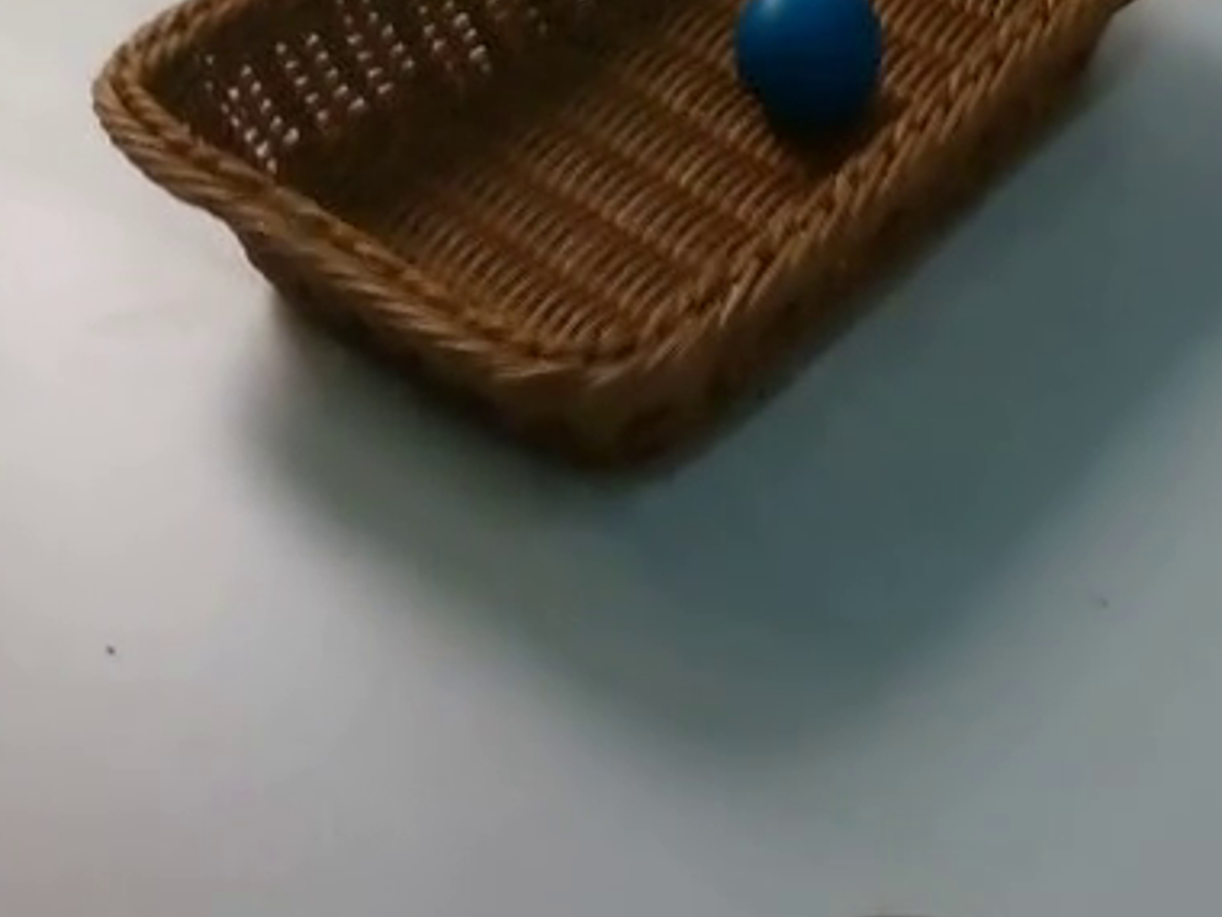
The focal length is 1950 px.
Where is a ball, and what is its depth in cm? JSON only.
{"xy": [805, 49], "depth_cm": 56.9}
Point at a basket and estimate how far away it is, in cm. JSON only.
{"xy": [364, 262], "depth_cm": 47.6}
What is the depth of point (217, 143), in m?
0.55
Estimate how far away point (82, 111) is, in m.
0.61
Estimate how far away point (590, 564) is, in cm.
50.0
